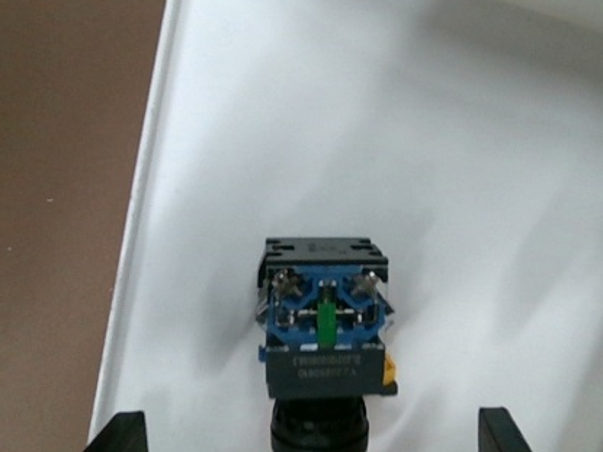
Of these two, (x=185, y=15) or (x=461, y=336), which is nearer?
(x=185, y=15)

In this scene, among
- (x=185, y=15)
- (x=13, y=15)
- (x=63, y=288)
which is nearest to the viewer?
(x=185, y=15)

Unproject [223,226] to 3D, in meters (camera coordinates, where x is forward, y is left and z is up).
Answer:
(0.172, 0.023, 0.000)

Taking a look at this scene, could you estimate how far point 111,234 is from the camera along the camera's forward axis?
31.9 cm

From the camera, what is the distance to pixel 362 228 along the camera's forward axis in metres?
0.180

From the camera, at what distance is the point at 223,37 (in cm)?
15.7

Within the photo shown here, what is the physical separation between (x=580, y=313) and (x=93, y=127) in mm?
249

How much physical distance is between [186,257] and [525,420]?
13.6 cm

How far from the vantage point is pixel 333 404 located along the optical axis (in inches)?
6.58

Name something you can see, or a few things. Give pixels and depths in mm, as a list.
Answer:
- red button (318,445): 165 mm

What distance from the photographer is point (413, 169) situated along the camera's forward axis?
0.575ft

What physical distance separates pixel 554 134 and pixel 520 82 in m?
0.021

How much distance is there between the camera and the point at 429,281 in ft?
0.614

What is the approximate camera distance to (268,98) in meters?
0.165

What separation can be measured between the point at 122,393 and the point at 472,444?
0.407 ft

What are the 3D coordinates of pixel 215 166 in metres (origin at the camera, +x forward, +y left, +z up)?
(0.167, 0.025, 0.017)

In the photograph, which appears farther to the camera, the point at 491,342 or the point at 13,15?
the point at 13,15

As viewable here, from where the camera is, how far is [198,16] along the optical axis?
154mm
